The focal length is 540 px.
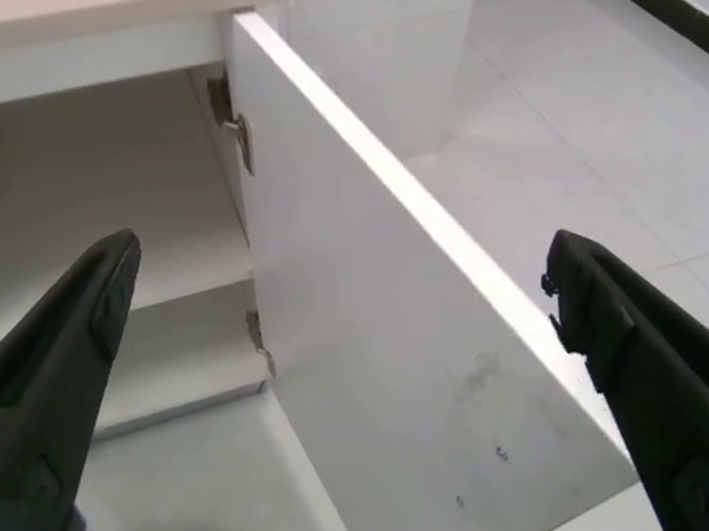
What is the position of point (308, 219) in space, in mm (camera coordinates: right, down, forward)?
(-34, -33, 381)

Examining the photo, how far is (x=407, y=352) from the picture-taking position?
12.98 inches

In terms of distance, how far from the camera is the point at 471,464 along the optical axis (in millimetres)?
314

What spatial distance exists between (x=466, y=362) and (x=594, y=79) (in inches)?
59.08

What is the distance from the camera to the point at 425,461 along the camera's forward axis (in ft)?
1.231

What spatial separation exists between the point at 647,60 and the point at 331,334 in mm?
1558

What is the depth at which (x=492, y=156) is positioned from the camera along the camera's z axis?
52.65 inches

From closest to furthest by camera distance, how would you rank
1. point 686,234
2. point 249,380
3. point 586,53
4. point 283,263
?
point 283,263
point 249,380
point 686,234
point 586,53

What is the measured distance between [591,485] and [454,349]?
0.084 m

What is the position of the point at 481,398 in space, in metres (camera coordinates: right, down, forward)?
(0.061, 0.066, 0.272)

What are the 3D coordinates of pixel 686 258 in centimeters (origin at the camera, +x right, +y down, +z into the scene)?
(69.9, -1.4, 119.2)

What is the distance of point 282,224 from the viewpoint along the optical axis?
0.445 m

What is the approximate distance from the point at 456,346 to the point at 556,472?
70mm

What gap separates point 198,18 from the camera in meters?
0.352

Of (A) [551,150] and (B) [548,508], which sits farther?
(A) [551,150]

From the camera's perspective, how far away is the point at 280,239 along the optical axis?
46.8cm

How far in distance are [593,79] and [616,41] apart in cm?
21.0

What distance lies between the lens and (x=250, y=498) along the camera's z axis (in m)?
0.852

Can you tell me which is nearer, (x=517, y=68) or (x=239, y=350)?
(x=239, y=350)

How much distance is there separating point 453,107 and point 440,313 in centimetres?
124.9

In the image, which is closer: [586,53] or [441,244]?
[441,244]

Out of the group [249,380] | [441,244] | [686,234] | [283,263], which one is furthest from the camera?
[686,234]

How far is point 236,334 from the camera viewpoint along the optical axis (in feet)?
2.843
